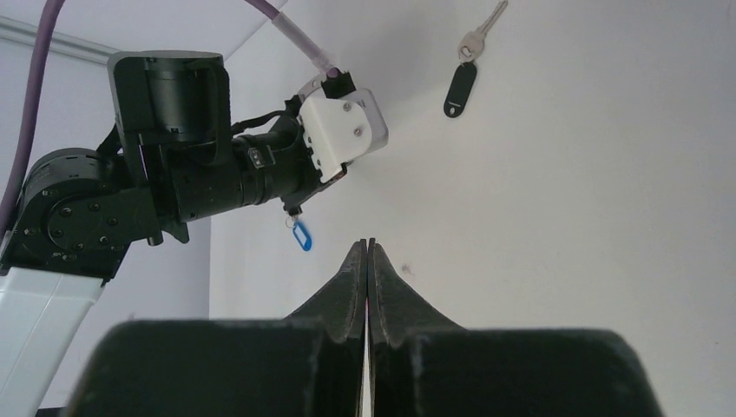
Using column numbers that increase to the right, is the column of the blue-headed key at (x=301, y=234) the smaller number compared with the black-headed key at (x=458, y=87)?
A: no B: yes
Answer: B
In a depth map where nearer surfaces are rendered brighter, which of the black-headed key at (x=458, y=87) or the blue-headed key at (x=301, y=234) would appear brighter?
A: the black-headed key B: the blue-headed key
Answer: A
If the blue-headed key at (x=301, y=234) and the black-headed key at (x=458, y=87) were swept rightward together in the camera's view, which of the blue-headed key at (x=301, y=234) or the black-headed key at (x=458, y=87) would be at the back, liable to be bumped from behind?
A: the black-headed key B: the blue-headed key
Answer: B
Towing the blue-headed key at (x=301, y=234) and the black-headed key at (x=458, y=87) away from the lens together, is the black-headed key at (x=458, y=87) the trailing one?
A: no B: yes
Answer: B
